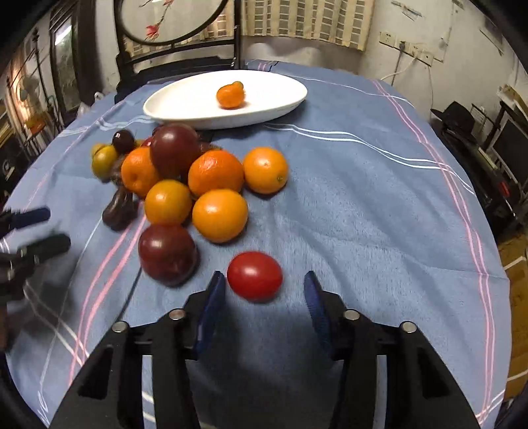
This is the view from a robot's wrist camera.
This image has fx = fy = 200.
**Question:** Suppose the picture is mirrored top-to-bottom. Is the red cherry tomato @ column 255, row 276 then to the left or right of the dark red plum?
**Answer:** Right.

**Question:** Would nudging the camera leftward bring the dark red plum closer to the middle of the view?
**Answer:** Yes.

